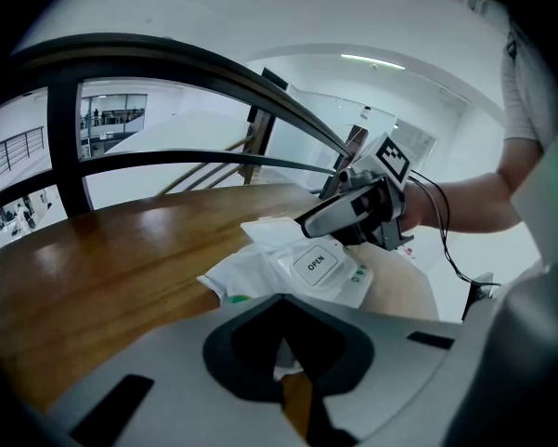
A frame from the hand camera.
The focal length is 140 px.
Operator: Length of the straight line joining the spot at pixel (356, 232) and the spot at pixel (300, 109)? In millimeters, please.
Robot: 477 mm
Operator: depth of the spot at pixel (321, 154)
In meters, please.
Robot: 3.112 m
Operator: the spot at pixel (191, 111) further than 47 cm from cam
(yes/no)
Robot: yes
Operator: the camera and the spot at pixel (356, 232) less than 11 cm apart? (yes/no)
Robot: no
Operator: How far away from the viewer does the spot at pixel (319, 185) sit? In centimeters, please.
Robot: 350.8 cm
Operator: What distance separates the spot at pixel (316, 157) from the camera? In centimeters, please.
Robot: 320.8 cm
